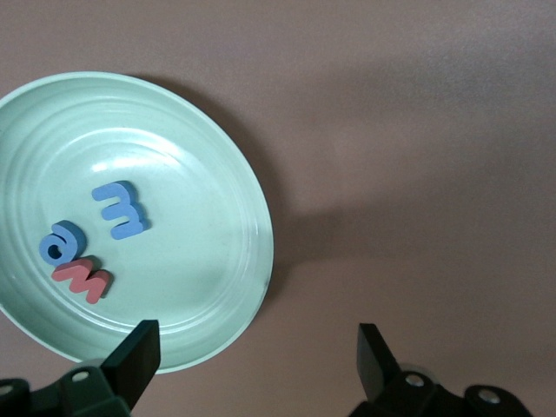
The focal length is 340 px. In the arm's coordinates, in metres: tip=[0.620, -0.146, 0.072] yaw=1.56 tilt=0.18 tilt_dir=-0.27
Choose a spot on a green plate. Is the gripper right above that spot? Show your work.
Green plate: pixel (80, 132)
Where the gripper would land: (267, 292)
Gap right in the picture ~ -0.118 m
Gap up in the picture ~ 0.098 m
Picture right, in the arm's axes = (cos(yaw), sin(yaw)) = (cos(1.56), sin(1.56)) = (0.011, 1.000)
Picture up, in the arm's axes = (-sin(yaw), cos(yaw)) = (-1.000, 0.011)
Move = gap right * picture right + gap up * picture up = -0.118 * (0.011, 1.000) + 0.098 * (-1.000, 0.011) = (-0.099, -0.117) m
Goal = tip + move = (0.620, -0.146) + (-0.099, -0.117) = (0.521, -0.263) m
Distance to move = sqrt((-0.099)**2 + (-0.117)**2) = 0.153 m
Lined up (within 0.02 m)? 0.153 >= 0.02, so no
